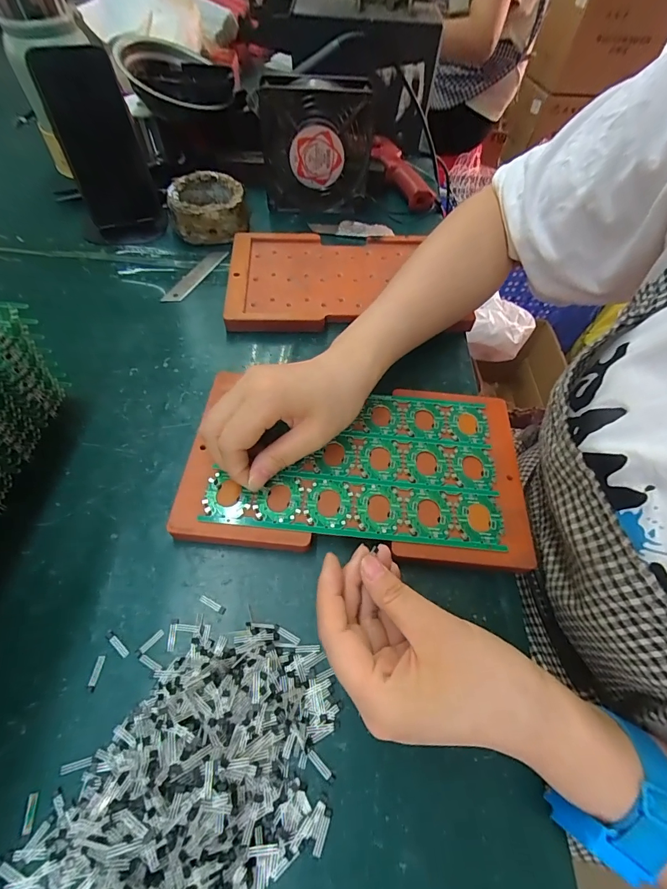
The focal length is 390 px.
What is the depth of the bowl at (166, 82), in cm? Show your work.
Endpoints: (110, 50), (232, 103)
True span ≈ 15.6 cm
Apparent span = sqrt((232 - 110)^2 + (103 - 50)^2) = 133 px
Depth = focal length * true span / apparent span = 390 * 15.6 / 133 = 45.7 cm
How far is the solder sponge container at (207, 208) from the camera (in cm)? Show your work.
Endpoints: (167, 207), (247, 207)
True span ≈ 9.1 cm
Apparent span = 247 - 167 = 80 px
Depth = focal length * true span / apparent span = 390 * 9.1 / 80 = 44.4 cm
